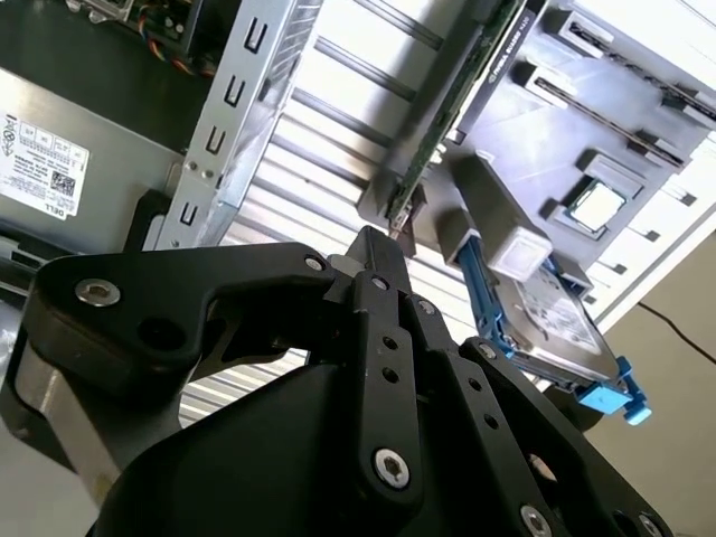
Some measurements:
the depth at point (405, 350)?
approximately 9 centimeters
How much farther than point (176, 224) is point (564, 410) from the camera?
approximately 140 centimeters
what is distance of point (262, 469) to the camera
approximately 6 centimeters
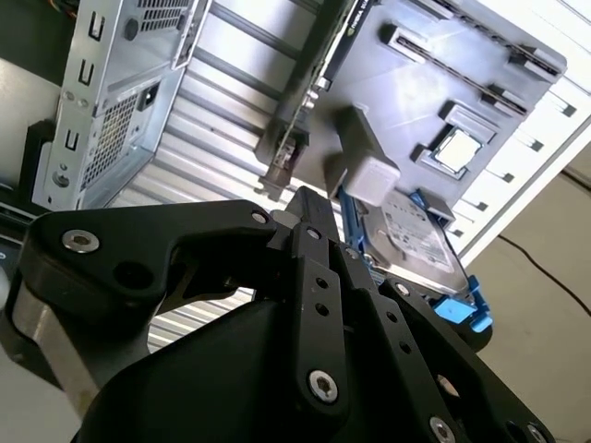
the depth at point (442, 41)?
approximately 31 centimeters
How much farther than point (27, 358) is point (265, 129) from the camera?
approximately 28 centimeters
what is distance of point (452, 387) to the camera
approximately 10 centimeters
